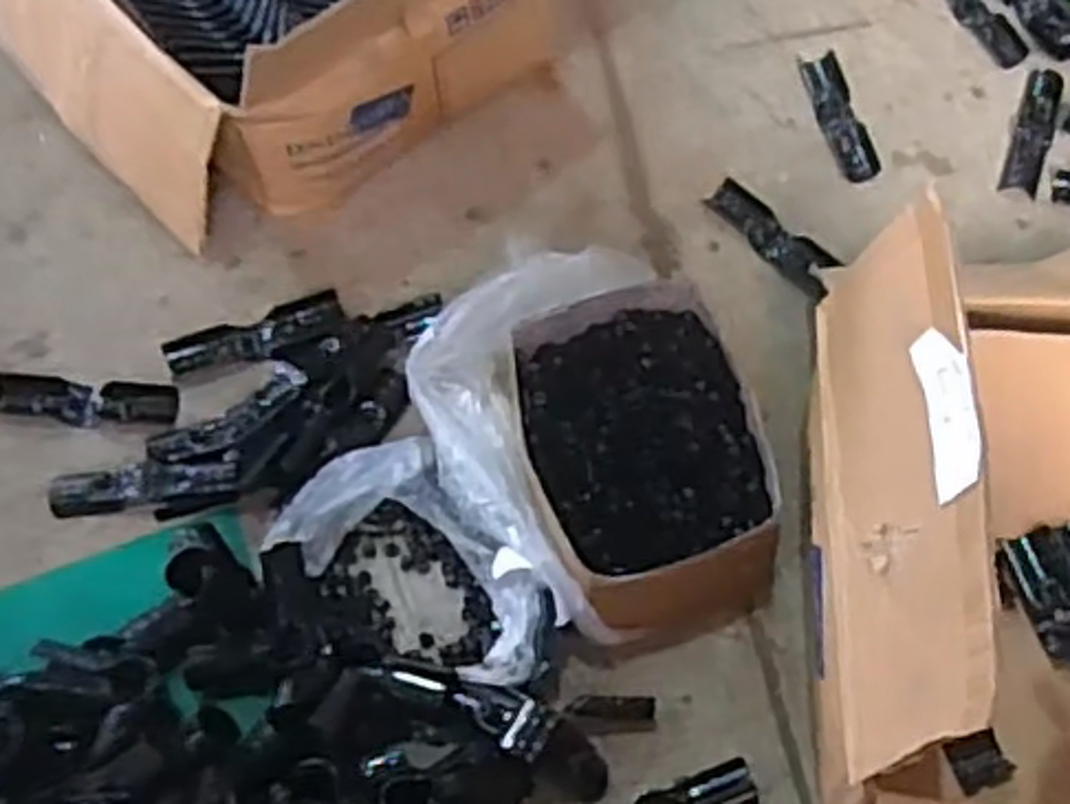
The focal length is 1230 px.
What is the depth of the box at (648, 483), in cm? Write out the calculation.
Opposite edges: (589, 297), (709, 627)
True size ≈ 23.6 cm
Size in pixels = √((709 − 589)² + (627 − 297)²) = 351 px
Distance = focal length × true size ÷ size in pixels = 1230 × 23.6 ÷ 351 = 82.7 cm
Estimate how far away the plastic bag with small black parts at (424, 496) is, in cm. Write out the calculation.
Opposite edges: (284, 506), (542, 667)
True size ≈ 19.9 cm
Size in pixels = √((542 − 284)² + (667 − 506)²) = 304 px
Distance = focal length × true size ÷ size in pixels = 1230 × 19.9 ÷ 304 = 80.5 cm
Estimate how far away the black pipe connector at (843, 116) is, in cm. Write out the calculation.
Opposite edges: (814, 58), (866, 183)
True size ≈ 11.2 cm
Size in pixels = √((866 − 814)² + (183 − 58)²) = 135 px
Distance = focal length × true size ÷ size in pixels = 1230 × 11.2 ÷ 135 = 102.0 cm
